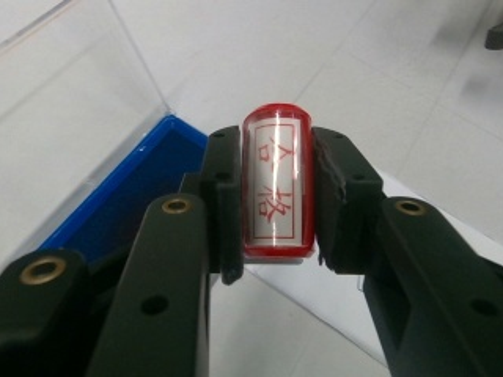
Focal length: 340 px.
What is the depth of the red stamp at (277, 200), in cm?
10.4
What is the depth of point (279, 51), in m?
0.280
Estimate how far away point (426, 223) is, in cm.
7.4
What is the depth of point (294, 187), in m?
0.102
